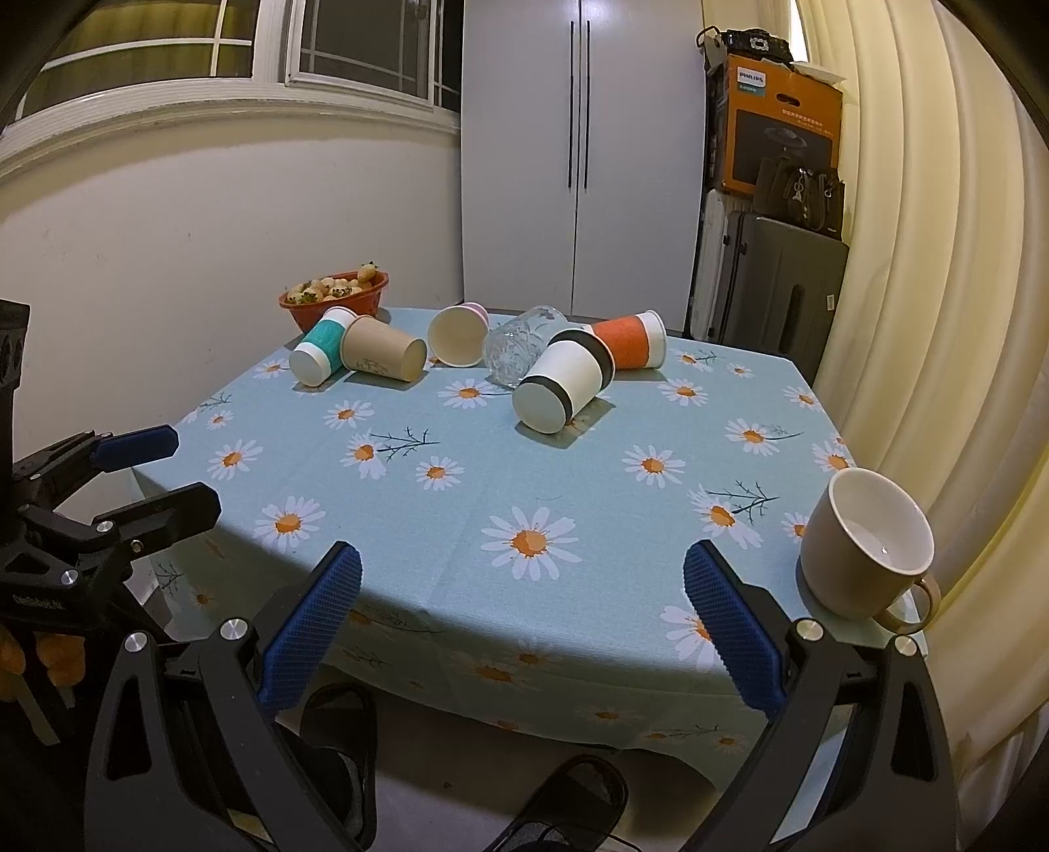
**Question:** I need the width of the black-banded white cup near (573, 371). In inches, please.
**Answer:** 2 inches

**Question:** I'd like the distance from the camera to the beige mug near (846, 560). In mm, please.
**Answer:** 171 millimeters

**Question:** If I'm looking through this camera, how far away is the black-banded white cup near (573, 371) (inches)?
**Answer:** 14 inches

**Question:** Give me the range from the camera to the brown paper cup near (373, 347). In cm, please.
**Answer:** 42 centimeters

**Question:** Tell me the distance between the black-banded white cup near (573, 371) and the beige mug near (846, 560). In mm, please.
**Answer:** 266 millimeters

